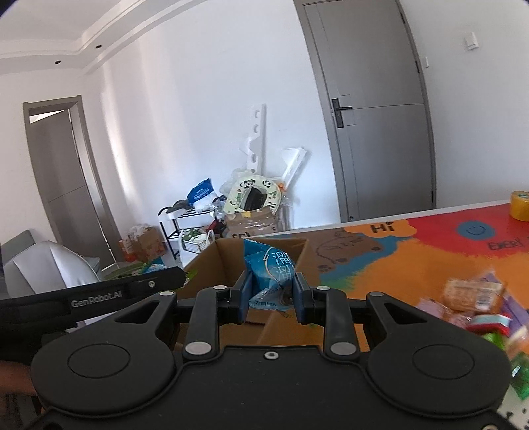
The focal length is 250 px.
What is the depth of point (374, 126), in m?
1.681
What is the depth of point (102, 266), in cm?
234.5
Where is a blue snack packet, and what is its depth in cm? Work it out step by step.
Location: (270, 266)
Edge pixels: (252, 274), (293, 274)
Size in the image = 293 - 252 = 41 px
Actual size ≈ 2.3 cm
Distance from the camera = focal length · actual size / size in the image = 250 · 2.3 / 41 = 14.0 cm
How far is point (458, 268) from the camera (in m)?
0.312
